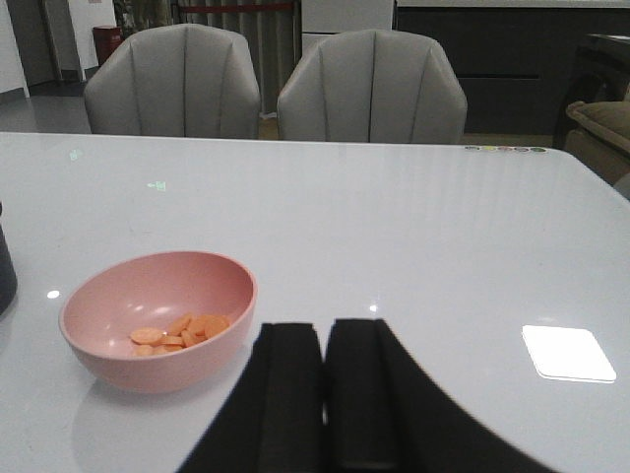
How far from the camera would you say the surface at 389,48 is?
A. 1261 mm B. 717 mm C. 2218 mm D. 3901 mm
A
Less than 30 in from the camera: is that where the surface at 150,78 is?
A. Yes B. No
B
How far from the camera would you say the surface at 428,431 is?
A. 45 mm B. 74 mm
B
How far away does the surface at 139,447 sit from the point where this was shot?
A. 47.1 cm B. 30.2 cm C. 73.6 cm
B
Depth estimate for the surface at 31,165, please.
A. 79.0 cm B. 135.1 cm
A
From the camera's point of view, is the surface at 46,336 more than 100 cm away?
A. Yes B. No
B
